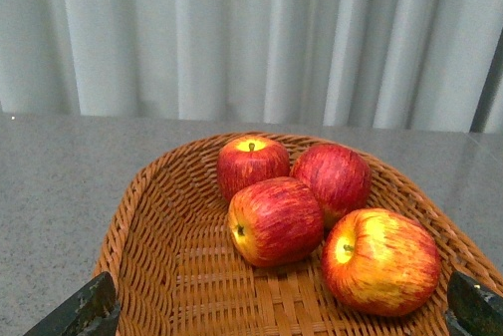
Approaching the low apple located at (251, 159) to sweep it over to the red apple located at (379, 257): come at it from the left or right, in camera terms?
left
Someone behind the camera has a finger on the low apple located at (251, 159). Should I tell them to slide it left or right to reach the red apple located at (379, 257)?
right
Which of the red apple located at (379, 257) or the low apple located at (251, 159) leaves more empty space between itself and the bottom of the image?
the low apple
